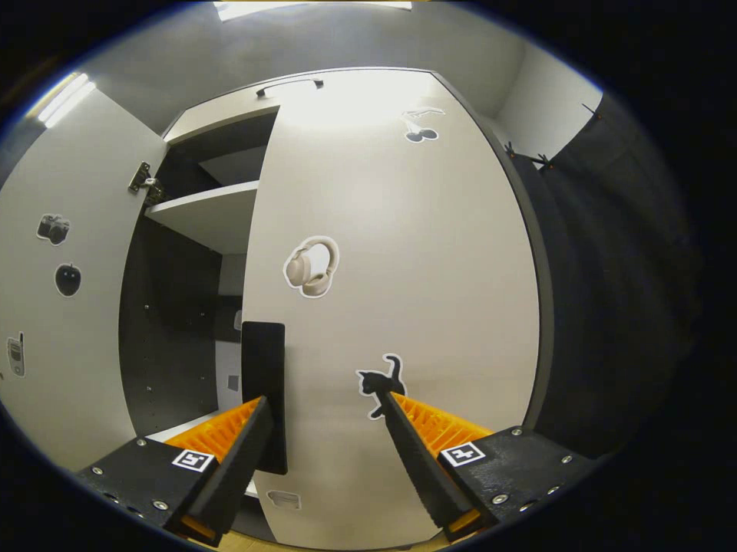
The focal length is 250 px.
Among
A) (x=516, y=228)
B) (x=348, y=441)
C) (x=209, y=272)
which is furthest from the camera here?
(x=209, y=272)

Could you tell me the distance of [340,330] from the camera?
0.18 metres

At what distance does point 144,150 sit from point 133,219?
5.29 inches

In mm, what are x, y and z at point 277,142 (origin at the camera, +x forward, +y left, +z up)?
(238, 99, 182)

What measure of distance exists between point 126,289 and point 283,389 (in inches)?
11.95

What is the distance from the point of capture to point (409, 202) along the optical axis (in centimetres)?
21.0

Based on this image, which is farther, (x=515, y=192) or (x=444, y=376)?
(x=515, y=192)

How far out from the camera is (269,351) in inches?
5.82

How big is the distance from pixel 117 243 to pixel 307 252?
28.4 centimetres

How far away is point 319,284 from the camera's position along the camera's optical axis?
0.634 feet

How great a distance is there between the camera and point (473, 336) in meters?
0.18

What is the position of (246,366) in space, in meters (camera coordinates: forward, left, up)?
(0.144, 0.082, -0.072)

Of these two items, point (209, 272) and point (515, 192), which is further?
point (209, 272)

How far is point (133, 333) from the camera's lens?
9.10 inches

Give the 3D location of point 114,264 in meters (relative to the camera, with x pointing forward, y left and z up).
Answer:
(0.194, 0.333, 0.022)

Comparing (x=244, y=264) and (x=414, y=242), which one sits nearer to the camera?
(x=414, y=242)

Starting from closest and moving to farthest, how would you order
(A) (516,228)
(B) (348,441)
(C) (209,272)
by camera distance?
(B) (348,441)
(A) (516,228)
(C) (209,272)

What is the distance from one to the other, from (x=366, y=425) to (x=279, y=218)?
0.22 metres

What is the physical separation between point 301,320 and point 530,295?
0.20 metres

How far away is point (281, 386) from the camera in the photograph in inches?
5.61

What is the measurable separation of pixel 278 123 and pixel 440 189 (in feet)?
0.75

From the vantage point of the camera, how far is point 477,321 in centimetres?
18.4

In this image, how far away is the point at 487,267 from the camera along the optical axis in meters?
0.19
